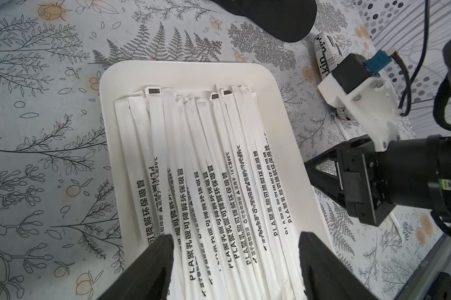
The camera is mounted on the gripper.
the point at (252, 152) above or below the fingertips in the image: Above.
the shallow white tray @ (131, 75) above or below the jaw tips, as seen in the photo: Above.
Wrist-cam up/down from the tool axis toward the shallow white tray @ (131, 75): Up.
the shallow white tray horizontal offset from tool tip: Left: 0.09 m.
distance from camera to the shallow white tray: 0.17 m.
